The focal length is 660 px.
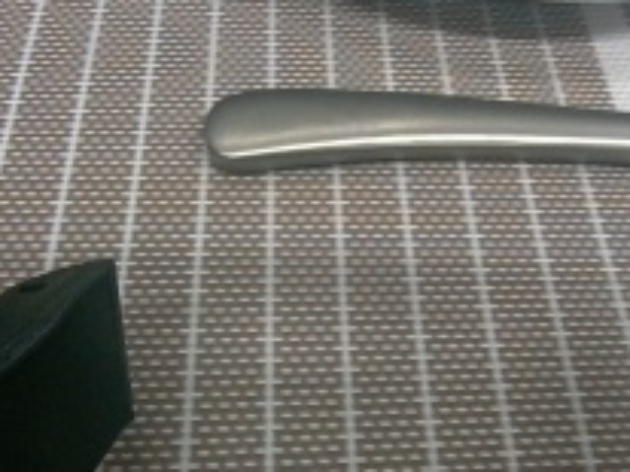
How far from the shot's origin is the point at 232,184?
13.0 cm

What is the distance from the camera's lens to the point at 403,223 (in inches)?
4.95

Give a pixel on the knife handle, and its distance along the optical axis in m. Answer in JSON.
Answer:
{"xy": [461, 135], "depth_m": 0.134}

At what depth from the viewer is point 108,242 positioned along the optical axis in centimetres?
12.3

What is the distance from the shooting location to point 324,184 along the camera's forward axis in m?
0.130

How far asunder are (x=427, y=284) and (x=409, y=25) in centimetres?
6.9

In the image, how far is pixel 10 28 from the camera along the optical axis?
0.152 meters

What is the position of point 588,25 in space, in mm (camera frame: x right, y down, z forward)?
(67, -52, 157)

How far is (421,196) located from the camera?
0.129m

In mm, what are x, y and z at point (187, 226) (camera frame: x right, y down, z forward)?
(-23, -2, 125)

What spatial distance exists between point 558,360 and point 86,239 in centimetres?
8.7

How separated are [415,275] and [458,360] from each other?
0.018m

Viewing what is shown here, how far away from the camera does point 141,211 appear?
12.7cm

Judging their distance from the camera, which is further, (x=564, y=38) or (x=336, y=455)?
(x=564, y=38)

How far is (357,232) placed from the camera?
0.124 m

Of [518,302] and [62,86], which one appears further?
[62,86]

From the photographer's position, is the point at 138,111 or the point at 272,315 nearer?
the point at 272,315

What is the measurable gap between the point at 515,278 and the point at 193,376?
60 millimetres
